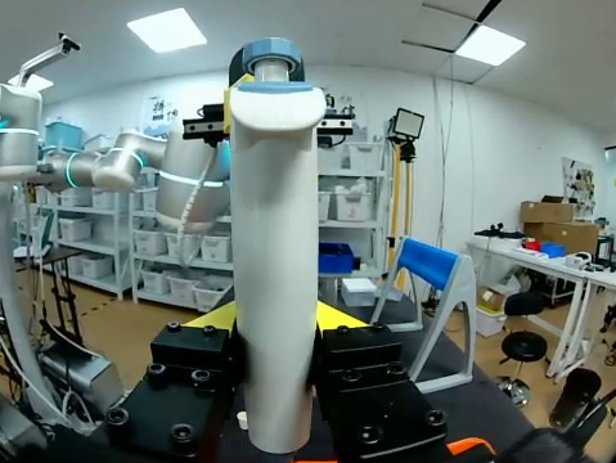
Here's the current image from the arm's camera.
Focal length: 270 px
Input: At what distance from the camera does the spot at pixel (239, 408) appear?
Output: approximately 0.39 m
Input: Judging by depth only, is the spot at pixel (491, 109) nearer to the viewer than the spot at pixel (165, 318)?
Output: no
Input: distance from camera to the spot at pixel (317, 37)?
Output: approximately 2.05 m
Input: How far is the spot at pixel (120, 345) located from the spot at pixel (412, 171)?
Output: approximately 2.84 m
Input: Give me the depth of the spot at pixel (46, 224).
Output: approximately 1.01 m
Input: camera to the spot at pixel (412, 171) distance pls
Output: approximately 2.34 m
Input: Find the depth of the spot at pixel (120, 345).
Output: approximately 1.53 m
